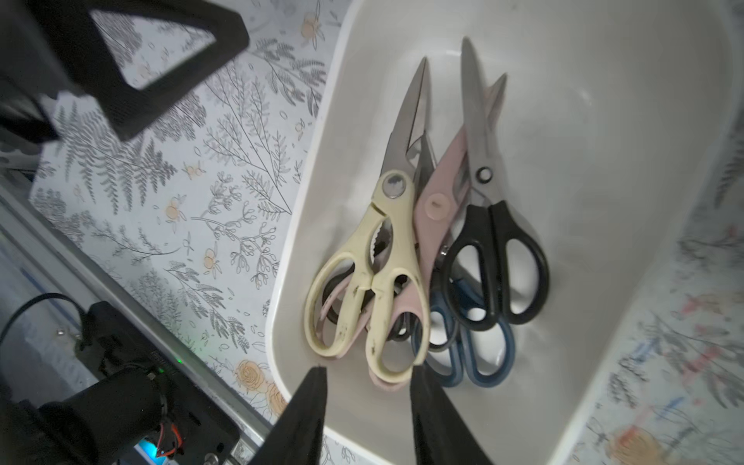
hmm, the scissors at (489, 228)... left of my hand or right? Right
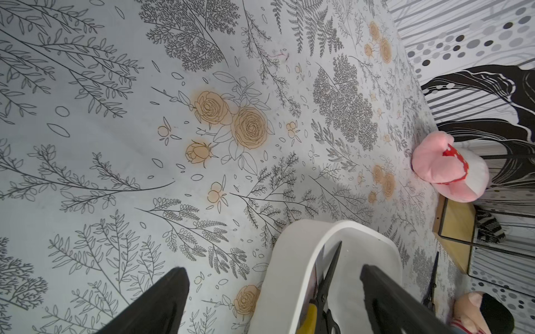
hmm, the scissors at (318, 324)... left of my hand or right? Right
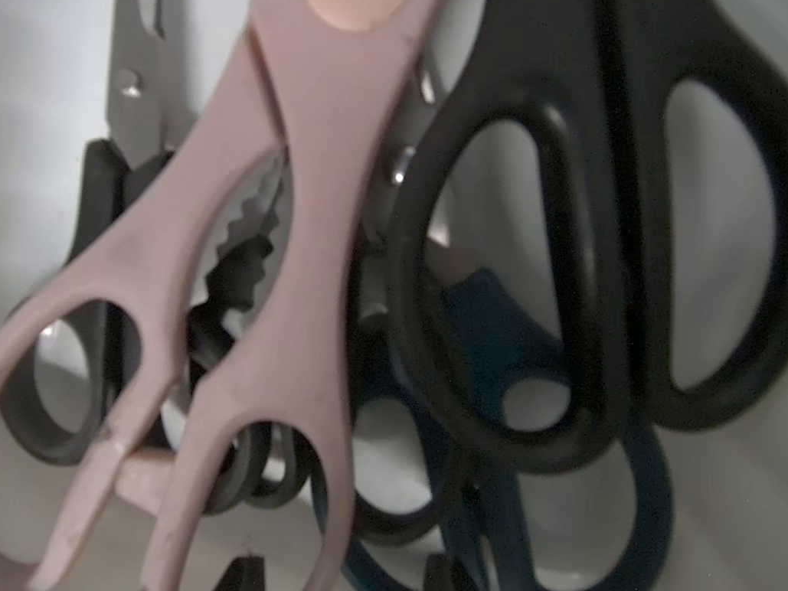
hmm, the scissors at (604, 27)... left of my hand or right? Right
